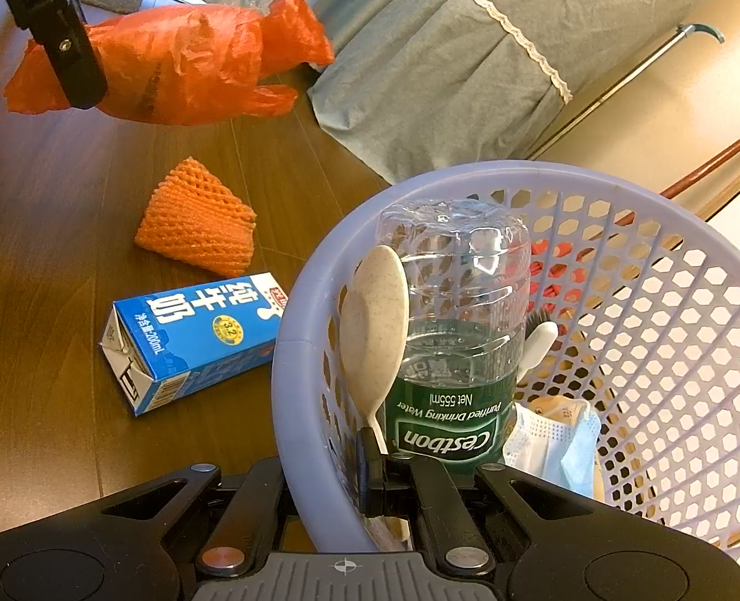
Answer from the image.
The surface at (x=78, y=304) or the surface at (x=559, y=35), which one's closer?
The surface at (x=78, y=304)

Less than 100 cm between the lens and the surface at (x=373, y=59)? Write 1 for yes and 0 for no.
1

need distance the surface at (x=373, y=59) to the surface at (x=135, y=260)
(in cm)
60.5 cm

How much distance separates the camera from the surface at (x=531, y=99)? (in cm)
65.0 cm

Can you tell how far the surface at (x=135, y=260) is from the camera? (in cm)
23.7 cm

